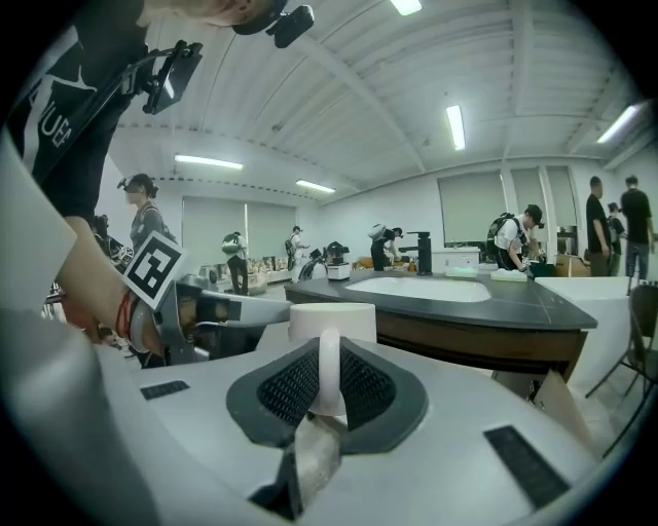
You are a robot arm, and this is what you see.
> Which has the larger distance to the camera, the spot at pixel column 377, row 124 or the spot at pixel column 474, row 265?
the spot at pixel column 474, row 265
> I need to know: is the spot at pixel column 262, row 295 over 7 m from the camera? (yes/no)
no
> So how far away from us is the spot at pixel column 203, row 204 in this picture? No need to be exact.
around 3.1 m
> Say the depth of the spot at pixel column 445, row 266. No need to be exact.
around 2.8 m
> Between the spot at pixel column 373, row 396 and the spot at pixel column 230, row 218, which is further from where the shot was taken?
the spot at pixel column 230, row 218
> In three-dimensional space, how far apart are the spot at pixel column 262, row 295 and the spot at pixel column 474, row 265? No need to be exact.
around 4.6 m
